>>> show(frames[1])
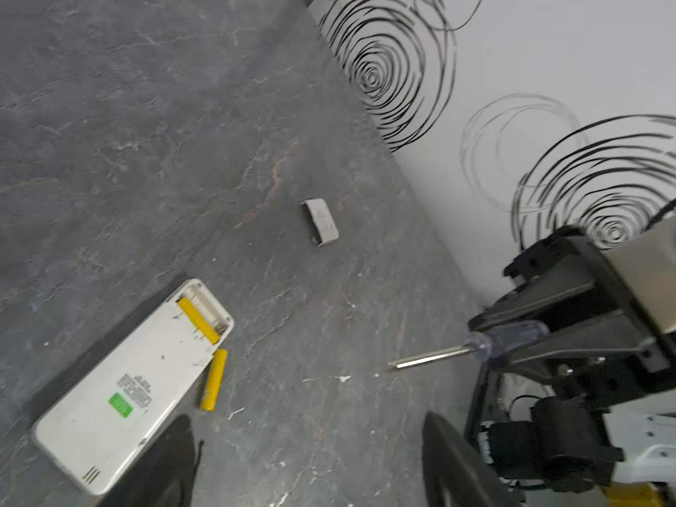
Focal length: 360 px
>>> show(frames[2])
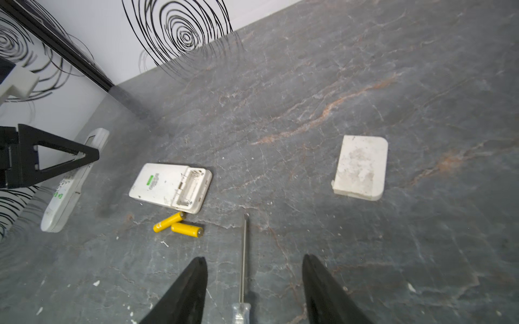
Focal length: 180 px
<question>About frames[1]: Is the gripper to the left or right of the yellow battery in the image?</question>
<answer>Right.</answer>
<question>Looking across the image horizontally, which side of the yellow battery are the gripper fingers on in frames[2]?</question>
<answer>Right.</answer>
